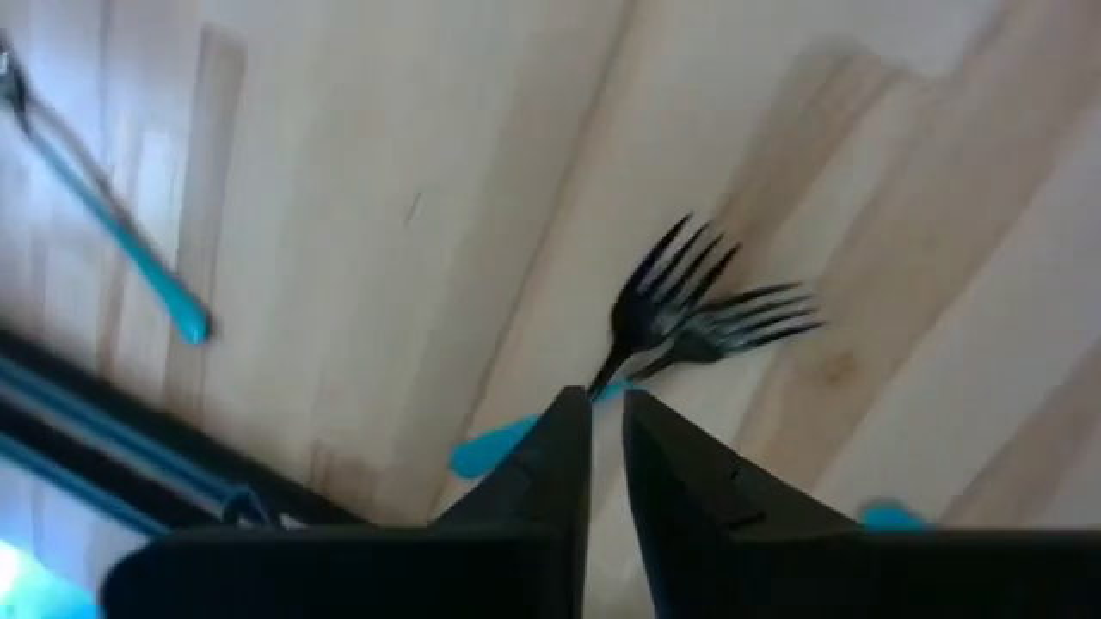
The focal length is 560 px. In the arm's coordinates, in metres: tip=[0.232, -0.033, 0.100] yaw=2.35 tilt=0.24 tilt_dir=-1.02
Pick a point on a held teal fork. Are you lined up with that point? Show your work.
Held teal fork: pixel (642, 317)
Where the gripper would land: (651, 281)
Offset right in the image ≈ -0.003 m
Offset up in the image ≈ -0.014 m
Image right, in the arm's axes = (cos(yaw), sin(yaw)) = (cos(2.35), sin(2.35)) = (-0.703, 0.711)
Image up, in the arm's axes = (-sin(yaw), cos(yaw)) = (-0.711, -0.703)
Move = offset right * image right + offset up * image up = -0.003 * (-0.703, 0.711) + (-0.014) * (-0.711, -0.703) = (0.012, 0.008) m
Goal = tip + move = (0.232, -0.033) + (0.012, 0.008) = (0.244, -0.025) m
Length of the move = sqrt(0.012^2 + 0.008^2) = 0.014 m
Lined up (within 0.02 m)? 0.014 < 0.02, so yes
